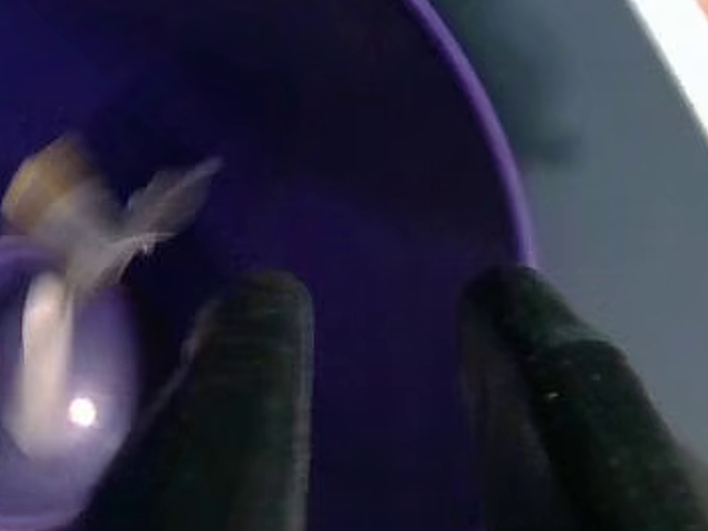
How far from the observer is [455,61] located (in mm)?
242

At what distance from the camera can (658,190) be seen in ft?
0.79

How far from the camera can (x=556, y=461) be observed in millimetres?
64

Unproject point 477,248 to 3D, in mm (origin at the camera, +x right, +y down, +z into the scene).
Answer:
(38, -5, 254)

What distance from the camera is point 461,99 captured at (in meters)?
0.24

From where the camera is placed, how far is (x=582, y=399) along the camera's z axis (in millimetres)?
68

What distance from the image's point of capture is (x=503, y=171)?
0.808 ft

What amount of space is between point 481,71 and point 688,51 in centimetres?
6.1

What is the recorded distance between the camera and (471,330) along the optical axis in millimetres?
89

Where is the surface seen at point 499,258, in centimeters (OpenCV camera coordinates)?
(4.3, -0.2, 24.8)

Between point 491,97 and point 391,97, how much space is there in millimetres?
32

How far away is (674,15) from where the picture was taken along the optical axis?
0.731ft

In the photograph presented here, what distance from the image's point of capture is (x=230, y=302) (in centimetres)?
8.2

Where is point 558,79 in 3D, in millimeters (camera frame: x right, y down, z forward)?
(60, -55, 243)

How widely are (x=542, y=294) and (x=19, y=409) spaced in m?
0.40

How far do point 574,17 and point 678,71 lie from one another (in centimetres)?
3.3
